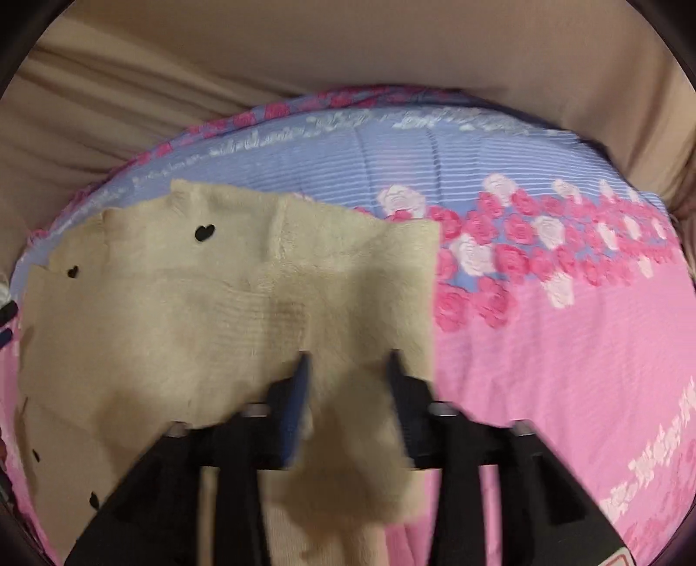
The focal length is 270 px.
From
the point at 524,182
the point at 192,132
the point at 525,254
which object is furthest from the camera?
the point at 192,132

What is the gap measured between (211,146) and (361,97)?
0.213 m

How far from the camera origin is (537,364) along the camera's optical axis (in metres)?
0.151

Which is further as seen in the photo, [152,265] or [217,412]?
[152,265]

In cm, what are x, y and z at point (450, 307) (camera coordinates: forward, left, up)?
(17.4, -6.9, -0.9)

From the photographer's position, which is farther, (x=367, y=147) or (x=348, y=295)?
(x=367, y=147)

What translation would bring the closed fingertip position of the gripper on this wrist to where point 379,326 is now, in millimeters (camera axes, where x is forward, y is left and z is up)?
(12, -15, 19)

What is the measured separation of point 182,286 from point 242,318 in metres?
0.065

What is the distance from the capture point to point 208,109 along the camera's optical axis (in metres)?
0.271

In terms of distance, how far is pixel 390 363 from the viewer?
11.7cm

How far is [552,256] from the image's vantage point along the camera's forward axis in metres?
0.183

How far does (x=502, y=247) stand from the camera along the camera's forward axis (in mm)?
190

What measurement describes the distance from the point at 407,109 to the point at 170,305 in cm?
34.1

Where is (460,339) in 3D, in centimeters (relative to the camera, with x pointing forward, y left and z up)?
(16.4, -7.2, -3.0)

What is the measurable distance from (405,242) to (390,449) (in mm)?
115

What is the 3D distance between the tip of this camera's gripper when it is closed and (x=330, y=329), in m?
0.030

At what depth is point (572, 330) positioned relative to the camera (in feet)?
0.517

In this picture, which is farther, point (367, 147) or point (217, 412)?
point (367, 147)

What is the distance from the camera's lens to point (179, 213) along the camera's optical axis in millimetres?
210

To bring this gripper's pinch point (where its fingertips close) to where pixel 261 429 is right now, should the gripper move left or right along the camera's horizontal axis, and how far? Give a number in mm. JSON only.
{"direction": "left", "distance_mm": 29}

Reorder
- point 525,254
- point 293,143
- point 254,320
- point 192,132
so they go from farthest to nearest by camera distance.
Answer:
point 192,132
point 293,143
point 525,254
point 254,320

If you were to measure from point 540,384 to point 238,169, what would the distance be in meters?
0.333

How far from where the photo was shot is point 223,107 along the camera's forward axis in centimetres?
27.6

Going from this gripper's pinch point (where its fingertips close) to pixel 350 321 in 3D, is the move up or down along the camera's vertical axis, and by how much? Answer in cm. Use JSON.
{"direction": "up", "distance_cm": 2.1}

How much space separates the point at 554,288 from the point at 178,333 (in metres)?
0.290

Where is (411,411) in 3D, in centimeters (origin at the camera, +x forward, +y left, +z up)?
(8.3, -2.1, -3.9)

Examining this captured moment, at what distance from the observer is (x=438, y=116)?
0.266m
